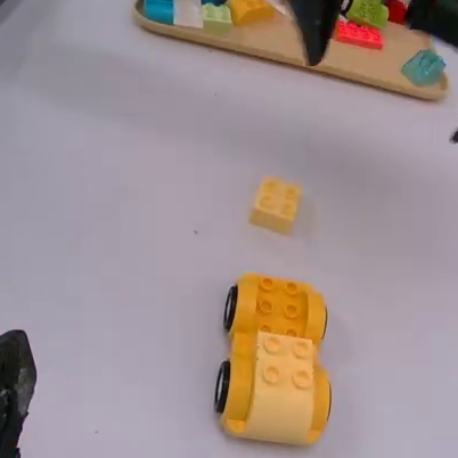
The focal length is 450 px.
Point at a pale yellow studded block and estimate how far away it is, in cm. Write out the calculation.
Pixel: (283, 395)
Edge pixels: (253, 385), (313, 393)
Apparent size = √((313 - 253)² + (393 - 385)²) = 61 px
Actual size ≈ 3.1 cm
Distance = focal length × actual size / apparent size = 450 × 3.1 / 61 = 22.9 cm
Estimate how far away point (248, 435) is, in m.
0.228
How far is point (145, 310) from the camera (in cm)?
27.7
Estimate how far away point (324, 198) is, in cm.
37.7
